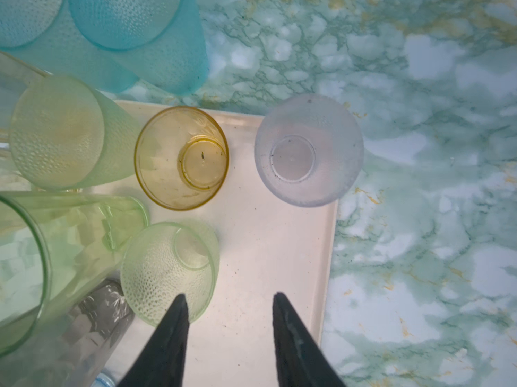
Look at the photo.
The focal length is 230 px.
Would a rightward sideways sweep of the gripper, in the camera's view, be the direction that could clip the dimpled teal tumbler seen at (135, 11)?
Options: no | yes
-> no
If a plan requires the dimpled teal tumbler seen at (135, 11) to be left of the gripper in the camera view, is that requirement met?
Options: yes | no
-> yes
